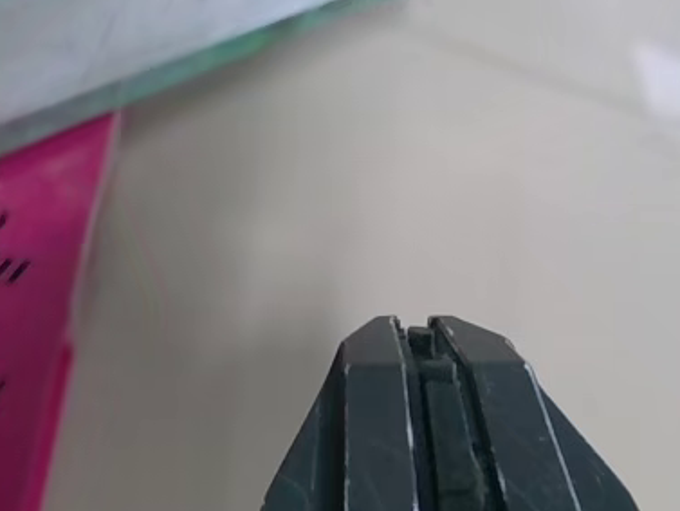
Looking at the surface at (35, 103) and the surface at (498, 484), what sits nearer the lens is the surface at (498, 484).
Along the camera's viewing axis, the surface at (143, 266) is 13 cm out.
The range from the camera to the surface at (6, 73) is 11 cm.
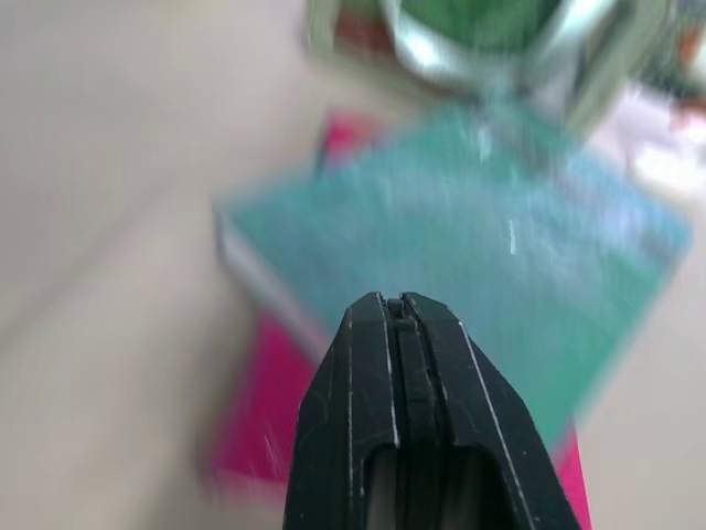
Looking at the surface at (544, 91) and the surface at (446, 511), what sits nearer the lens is the surface at (446, 511).
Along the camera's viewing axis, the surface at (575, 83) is 34 cm out.
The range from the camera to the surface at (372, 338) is 7 cm.
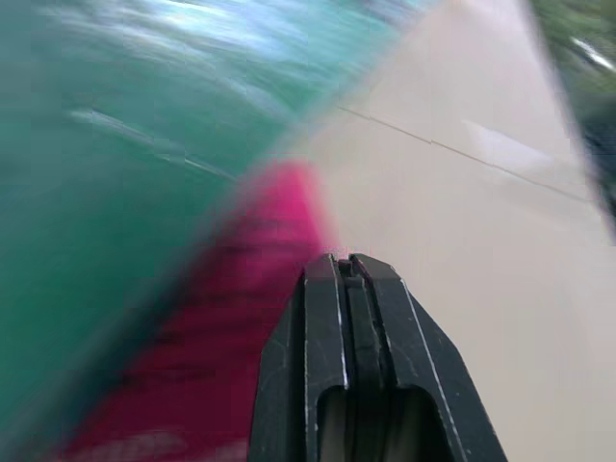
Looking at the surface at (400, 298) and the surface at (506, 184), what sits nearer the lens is the surface at (400, 298).
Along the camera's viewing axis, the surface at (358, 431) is 6 cm out.
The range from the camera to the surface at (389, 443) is 6 cm.
